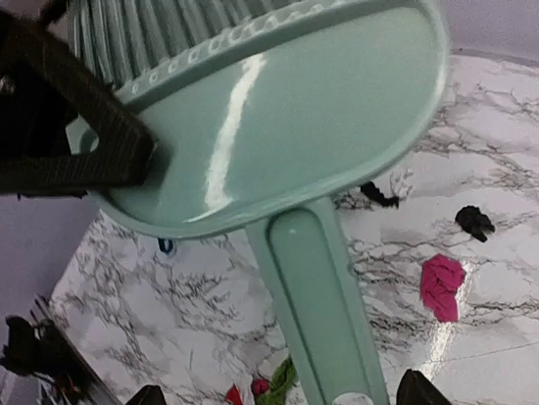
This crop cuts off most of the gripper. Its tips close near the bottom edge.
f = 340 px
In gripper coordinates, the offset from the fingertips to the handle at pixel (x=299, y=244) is 0.7 cm right, 4.9 cm up and 1.2 cm forward.
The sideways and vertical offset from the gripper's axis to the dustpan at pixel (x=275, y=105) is 0.2 cm right and 8.0 cm up.
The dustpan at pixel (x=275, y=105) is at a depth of 8.5 cm.
